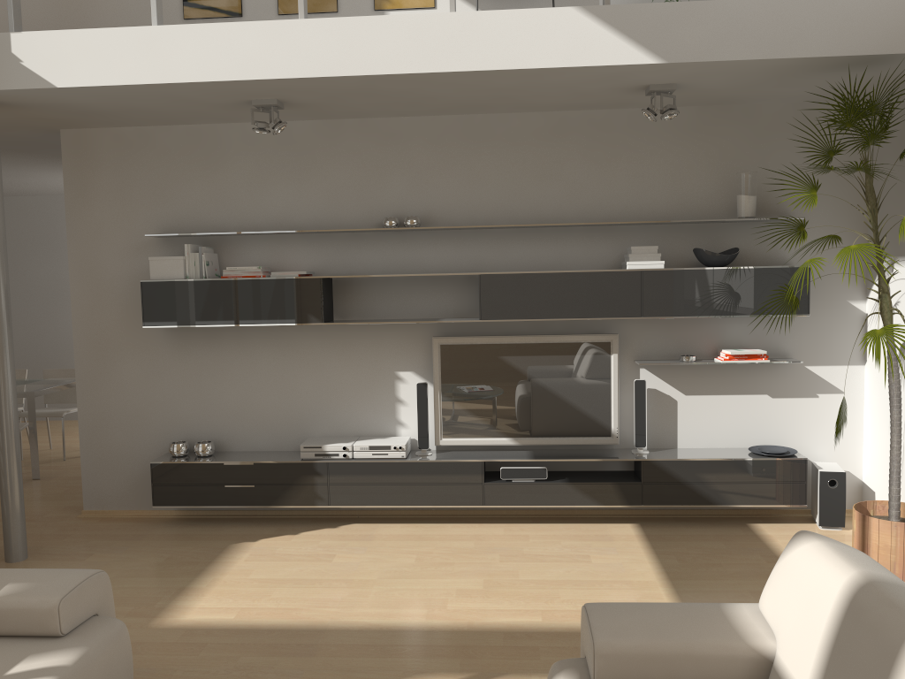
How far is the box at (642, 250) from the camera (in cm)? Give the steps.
Opposite edges: (629, 250), (658, 249)
Physical span ≈ 18.3 cm
Span in the image = √((658 - 629)² + (250 - 249)²) = 29 px
Focal length ≈ 780 px
Distance from the camera = focal length × physical span / span in the image = 780 × 18.3 / 29 = 492.2 cm
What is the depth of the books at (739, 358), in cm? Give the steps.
Opposite edges: (717, 357), (768, 356)
Physical span ≈ 32.8 cm
Span in the image = √((768 - 717)² + (357 - 356)²) = 51 px
Distance from the camera = focal length × physical span / span in the image = 780 × 32.8 / 51 = 501.6 cm
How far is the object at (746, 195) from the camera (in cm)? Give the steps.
Opposite edges: (746, 172), (746, 217)
Physical span ≈ 28.9 cm
Span in the image = 217 - 172 = 45 px
Distance from the camera = focal length × physical span / span in the image = 780 × 28.9 / 45 = 500.9 cm
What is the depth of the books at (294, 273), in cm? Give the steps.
Opposite edges: (270, 274), (312, 273)
Physical span ≈ 27.3 cm
Span in the image = √((312 - 270)² + (274 - 273)²) = 42 px
Distance from the camera = focal length × physical span / span in the image = 780 × 27.3 / 42 = 507.0 cm
